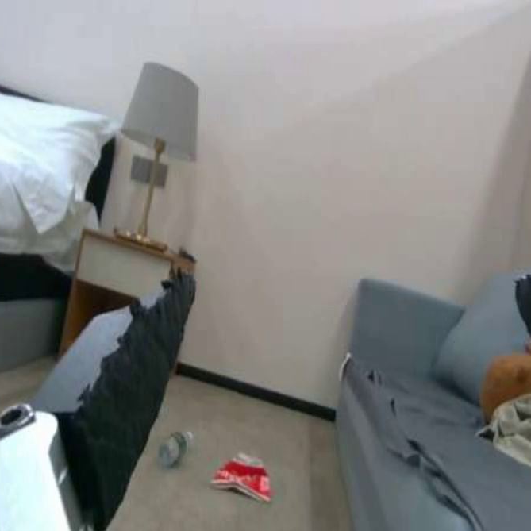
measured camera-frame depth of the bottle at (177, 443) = 114.3 centimetres
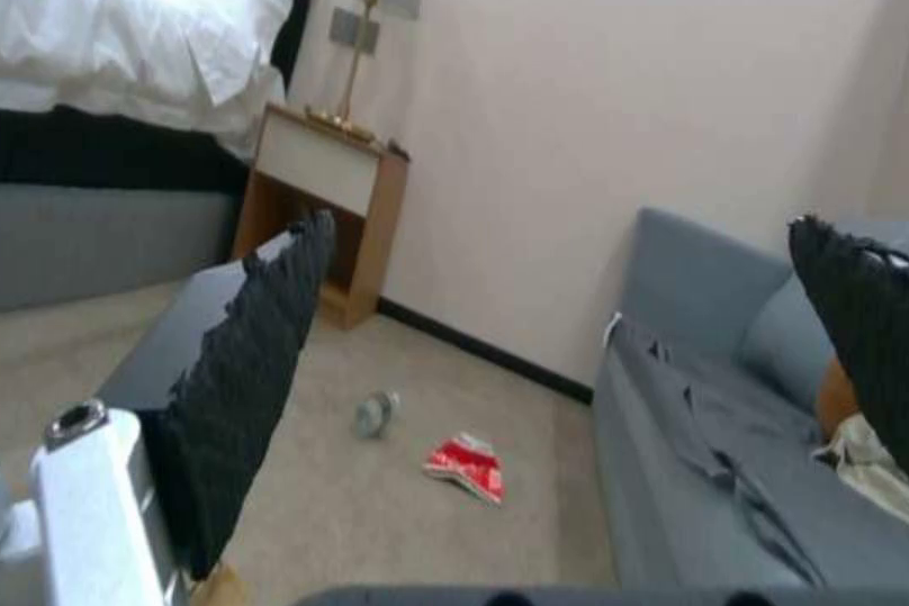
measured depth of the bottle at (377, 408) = 118.4 centimetres
